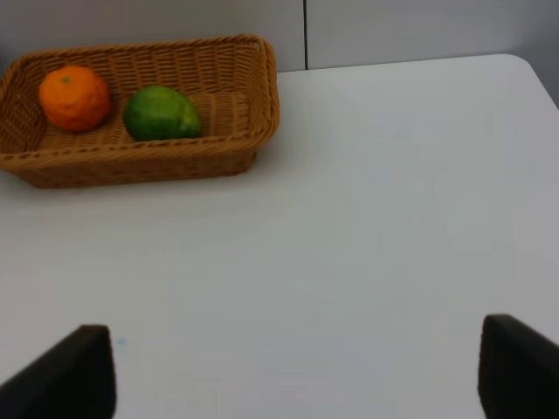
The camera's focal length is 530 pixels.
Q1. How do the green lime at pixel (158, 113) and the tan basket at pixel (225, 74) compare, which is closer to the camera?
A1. Closer: the green lime

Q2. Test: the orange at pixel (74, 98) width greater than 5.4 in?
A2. no

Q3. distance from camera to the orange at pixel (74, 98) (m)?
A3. 0.578 m or so.

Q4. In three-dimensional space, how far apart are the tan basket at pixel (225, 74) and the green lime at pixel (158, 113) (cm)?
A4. Looks like 14.6 cm.

